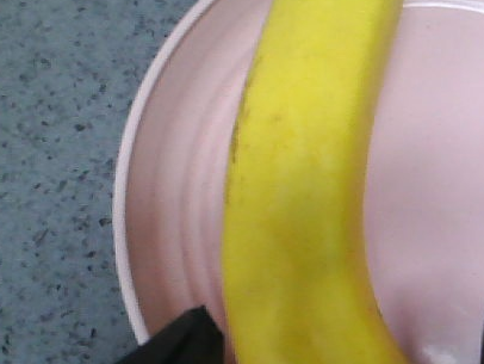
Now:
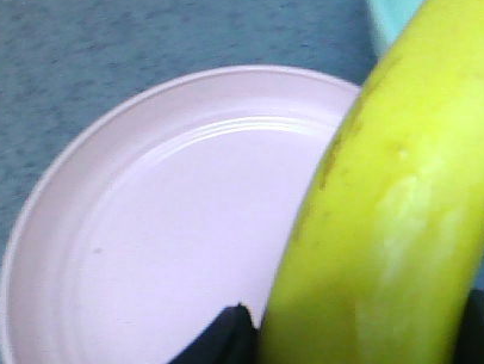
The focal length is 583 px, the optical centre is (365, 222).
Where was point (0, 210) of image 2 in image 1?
[129, 72]
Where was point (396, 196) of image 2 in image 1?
moved
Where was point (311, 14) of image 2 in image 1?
out of view
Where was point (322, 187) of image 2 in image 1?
moved
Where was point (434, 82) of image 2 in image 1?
moved
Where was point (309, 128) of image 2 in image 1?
out of view
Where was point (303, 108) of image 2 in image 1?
out of view
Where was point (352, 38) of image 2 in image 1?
out of view
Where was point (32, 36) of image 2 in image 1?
out of view
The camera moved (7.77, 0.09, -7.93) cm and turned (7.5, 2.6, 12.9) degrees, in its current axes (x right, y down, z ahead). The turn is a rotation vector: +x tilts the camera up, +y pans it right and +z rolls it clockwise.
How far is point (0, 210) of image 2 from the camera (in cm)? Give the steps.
Same point in image 1: (129, 72)
Lens distortion: small
Without the rotation = (129, 72) rotated by (-7.5, -2.6, -12.9) degrees = (83, 207)
Shift in x = 83 - 0 = 83 px
Pixels from centre = 83 - 365 = -282 px
Depth = (focal length * move right - pixels from centre * move ahead) / shift = (583 * 7.77 - (-282) * (-7.93)) / 83 = (4529.91 - 2236.26) / 83 = 2293.65 / 83 = 27.6 cm
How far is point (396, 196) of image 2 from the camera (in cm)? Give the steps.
Same point in image 1: it moved, so can't triangulate
Depth ~ 10.3 cm
